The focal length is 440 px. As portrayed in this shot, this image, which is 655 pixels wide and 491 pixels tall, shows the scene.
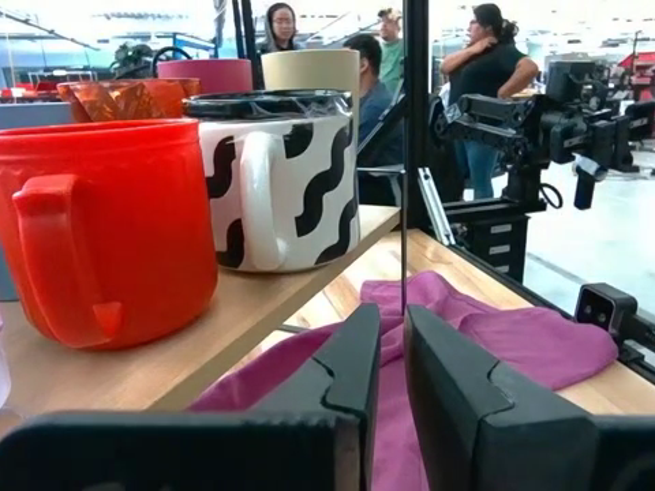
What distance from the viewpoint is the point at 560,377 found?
382 millimetres

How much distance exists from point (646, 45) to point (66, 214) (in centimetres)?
531.0

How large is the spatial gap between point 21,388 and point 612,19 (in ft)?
16.689

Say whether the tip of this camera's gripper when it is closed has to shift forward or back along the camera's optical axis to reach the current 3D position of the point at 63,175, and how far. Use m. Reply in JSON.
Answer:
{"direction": "forward", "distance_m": 0.040}

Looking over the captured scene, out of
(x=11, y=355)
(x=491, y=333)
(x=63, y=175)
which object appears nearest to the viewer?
(x=63, y=175)

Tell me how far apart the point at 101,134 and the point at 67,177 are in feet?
0.068

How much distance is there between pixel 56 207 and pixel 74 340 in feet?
0.206

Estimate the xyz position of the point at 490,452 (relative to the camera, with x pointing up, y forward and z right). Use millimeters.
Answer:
(-26, 54, 21)

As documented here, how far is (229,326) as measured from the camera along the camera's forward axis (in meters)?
0.209

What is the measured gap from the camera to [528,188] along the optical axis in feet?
2.875

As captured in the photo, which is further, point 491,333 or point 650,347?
point 491,333

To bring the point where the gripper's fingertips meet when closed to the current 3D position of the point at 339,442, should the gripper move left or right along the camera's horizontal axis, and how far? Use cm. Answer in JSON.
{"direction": "left", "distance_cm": 1.7}

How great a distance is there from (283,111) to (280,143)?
18 millimetres

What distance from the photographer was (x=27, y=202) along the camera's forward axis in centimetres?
12.9

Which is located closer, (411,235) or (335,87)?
(335,87)

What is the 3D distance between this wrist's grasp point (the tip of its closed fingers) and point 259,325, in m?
0.119

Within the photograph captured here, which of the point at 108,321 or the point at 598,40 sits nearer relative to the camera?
the point at 108,321

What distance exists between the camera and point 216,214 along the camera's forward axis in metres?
0.250

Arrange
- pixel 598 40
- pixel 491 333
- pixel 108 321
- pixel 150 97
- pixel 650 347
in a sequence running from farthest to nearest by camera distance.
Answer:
pixel 598 40 > pixel 491 333 > pixel 650 347 > pixel 150 97 > pixel 108 321

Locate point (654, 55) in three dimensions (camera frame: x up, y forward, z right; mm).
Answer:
(1835, 4018, 3145)

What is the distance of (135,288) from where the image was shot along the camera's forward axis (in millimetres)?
178

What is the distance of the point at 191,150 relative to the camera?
0.189 m

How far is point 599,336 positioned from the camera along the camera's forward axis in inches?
15.85

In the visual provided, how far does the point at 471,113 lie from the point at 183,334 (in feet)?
2.600

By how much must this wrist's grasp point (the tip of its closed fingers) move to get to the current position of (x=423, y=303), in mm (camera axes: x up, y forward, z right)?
(-45, 380, 90)

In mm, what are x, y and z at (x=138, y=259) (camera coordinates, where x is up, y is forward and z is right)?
(-6, 175, -72)

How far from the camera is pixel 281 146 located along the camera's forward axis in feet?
0.760
